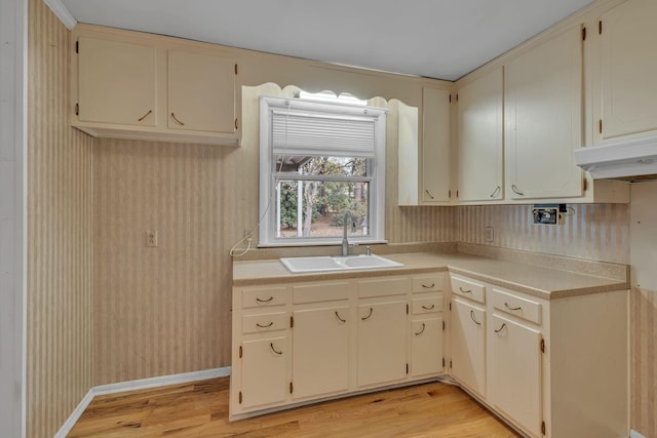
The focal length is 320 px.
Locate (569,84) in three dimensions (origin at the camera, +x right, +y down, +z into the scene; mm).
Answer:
(1350, -754, 1806)

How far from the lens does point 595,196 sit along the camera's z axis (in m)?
1.69

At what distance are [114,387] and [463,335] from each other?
2.47 m

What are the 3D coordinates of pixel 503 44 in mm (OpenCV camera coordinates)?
(1147, -1143, 2109)

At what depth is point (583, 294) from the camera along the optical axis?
1.70m

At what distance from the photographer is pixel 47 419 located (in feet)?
5.46

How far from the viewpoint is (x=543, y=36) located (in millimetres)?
1937

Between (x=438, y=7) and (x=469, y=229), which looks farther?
(x=469, y=229)

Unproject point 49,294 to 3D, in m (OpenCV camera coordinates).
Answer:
(-1.45, 0.40, 1.68)

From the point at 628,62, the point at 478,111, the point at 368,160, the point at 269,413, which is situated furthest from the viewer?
the point at 368,160

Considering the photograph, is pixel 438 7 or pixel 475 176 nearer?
pixel 438 7

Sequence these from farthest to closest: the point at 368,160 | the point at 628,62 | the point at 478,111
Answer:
the point at 368,160, the point at 478,111, the point at 628,62

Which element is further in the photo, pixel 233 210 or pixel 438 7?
pixel 233 210

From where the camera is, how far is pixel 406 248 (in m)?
2.93

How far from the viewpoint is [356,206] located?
290cm

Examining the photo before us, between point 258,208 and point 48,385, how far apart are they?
1.56 m

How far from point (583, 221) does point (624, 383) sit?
92 centimetres

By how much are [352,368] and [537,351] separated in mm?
1081

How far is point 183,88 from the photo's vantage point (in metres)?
2.04

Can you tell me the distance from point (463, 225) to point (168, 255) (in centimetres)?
254

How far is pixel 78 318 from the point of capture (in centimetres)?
201

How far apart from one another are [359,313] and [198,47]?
2014 millimetres

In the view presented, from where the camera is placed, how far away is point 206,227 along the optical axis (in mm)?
2432
